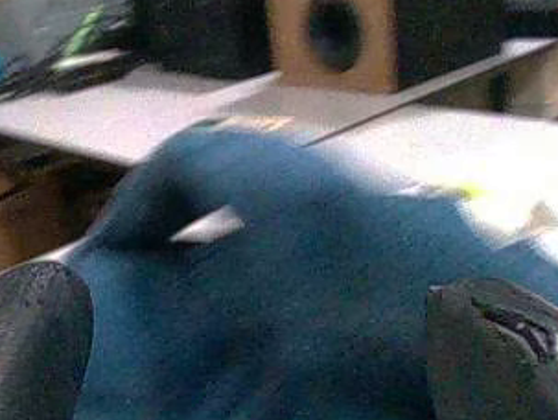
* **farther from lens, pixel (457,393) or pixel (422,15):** Pixel (422,15).
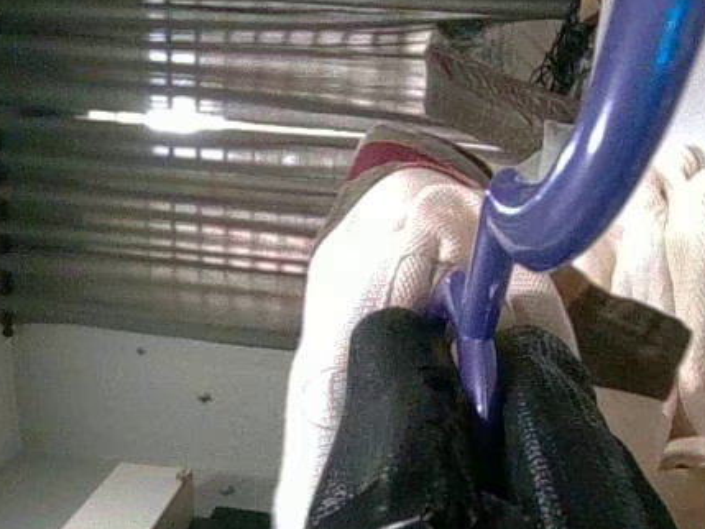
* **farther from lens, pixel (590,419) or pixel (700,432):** Pixel (700,432).
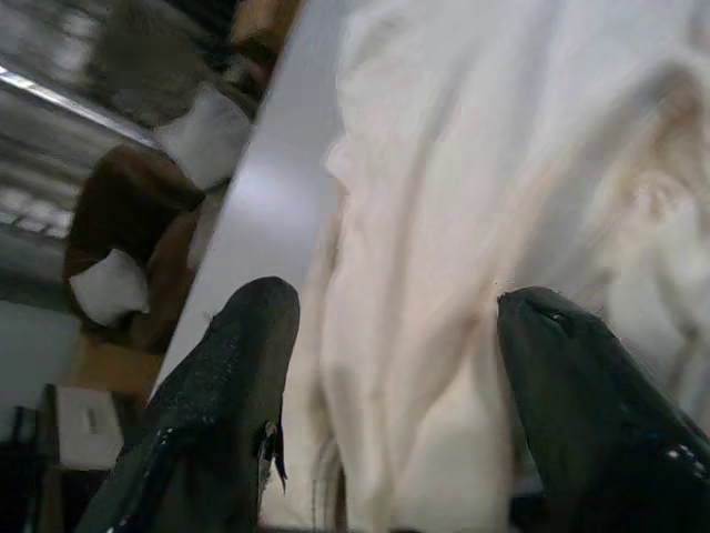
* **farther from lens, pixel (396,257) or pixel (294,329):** Pixel (396,257).
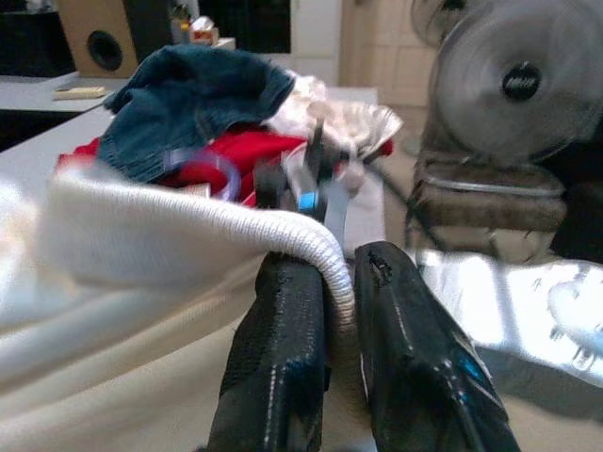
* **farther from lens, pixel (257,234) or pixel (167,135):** Pixel (167,135).
